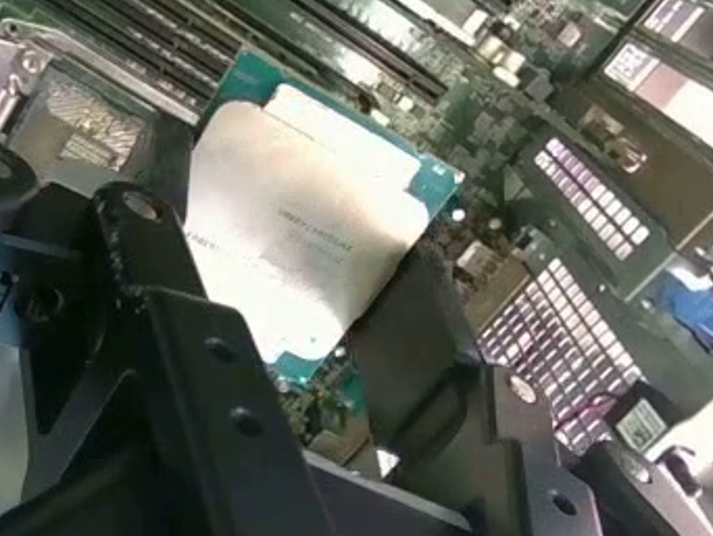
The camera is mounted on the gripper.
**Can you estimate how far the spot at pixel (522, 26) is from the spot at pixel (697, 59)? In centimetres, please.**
Roughly 6.5 cm.

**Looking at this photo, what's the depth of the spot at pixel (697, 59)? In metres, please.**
0.277 m.

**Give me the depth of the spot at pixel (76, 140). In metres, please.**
I'd estimate 0.310 m.

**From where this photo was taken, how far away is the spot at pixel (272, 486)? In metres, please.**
Depth: 0.072 m.

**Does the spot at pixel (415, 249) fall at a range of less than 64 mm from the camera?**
nope

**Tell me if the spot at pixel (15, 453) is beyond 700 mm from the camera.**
nope

